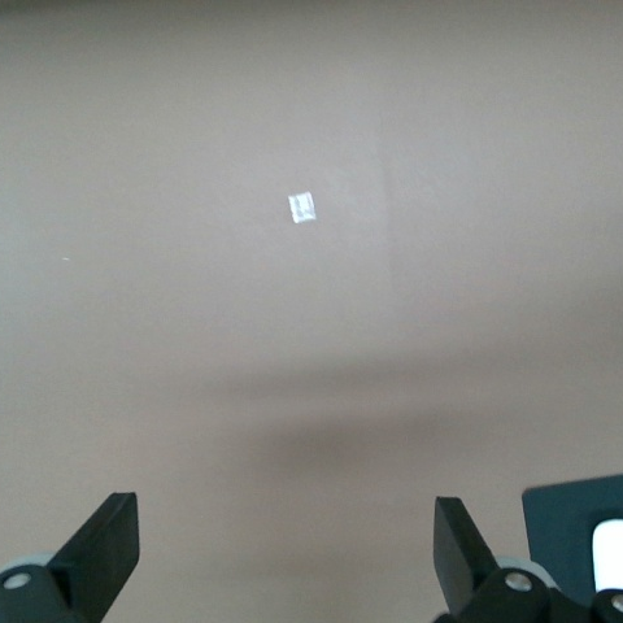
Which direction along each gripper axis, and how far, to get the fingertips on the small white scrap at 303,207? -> Left: 0.9 cm; up: 14.9 cm; forward: 40.8 cm
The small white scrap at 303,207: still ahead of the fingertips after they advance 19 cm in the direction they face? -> Yes
